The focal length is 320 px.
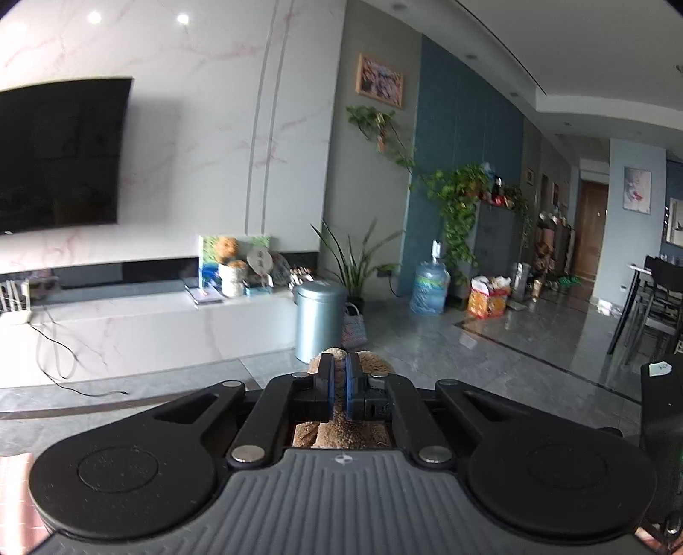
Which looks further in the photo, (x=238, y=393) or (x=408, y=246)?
(x=408, y=246)

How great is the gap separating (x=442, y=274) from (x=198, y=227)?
1799mm

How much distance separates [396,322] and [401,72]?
1918 millimetres

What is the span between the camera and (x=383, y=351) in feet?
5.915

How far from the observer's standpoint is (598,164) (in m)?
4.462

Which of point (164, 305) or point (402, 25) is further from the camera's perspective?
point (402, 25)

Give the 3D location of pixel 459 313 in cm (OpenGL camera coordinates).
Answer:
(99.6, -24.0, -262.6)

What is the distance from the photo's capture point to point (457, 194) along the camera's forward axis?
2.461m

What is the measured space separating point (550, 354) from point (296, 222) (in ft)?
6.426

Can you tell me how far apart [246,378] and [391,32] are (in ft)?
8.379

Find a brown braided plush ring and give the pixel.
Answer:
(342, 427)

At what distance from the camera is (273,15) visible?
133.6cm

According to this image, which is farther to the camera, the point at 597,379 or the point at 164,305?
the point at 597,379

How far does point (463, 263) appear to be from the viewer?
2.606 metres

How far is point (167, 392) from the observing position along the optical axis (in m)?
1.172

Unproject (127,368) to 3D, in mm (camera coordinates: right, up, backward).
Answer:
(-1006, -384, -1190)

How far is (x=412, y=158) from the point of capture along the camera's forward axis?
2.285 metres

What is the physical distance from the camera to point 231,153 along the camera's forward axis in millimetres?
1498
